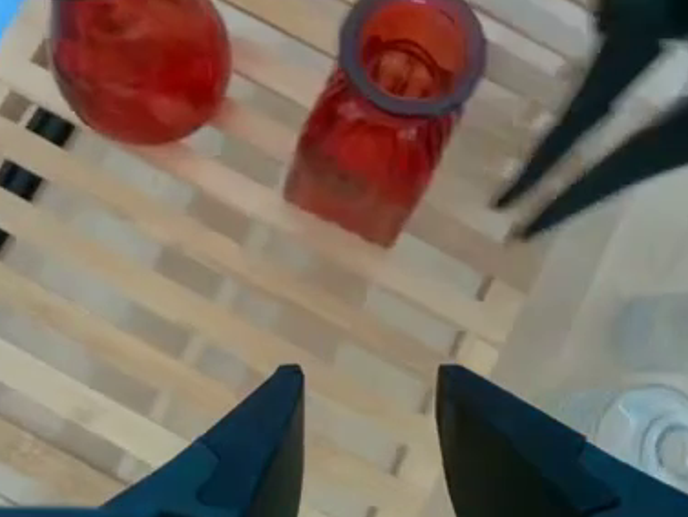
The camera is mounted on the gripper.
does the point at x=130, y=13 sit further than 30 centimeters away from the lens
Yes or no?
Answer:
No
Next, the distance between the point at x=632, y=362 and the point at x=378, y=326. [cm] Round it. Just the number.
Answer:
27
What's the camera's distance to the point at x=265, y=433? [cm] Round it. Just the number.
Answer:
7
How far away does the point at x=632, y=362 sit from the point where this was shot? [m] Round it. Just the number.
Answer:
0.43
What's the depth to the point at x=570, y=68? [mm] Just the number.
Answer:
275
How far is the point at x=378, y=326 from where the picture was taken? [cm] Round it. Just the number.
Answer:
25
